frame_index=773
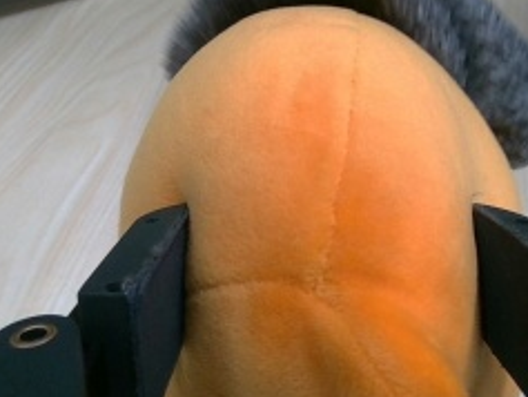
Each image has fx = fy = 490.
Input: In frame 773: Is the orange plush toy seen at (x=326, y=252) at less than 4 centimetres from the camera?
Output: No.
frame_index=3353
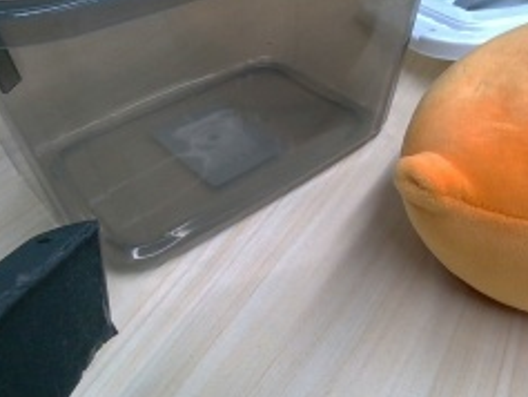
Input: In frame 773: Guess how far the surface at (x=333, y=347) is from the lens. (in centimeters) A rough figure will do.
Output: 8 centimetres.
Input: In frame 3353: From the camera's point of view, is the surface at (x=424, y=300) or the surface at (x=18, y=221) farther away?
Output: The surface at (x=18, y=221).
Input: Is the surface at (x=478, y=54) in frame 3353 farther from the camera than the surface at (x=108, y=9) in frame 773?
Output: No.
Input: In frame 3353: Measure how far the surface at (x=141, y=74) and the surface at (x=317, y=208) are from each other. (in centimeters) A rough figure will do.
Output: 12 centimetres.
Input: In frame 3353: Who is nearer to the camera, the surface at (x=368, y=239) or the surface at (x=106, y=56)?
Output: The surface at (x=106, y=56).
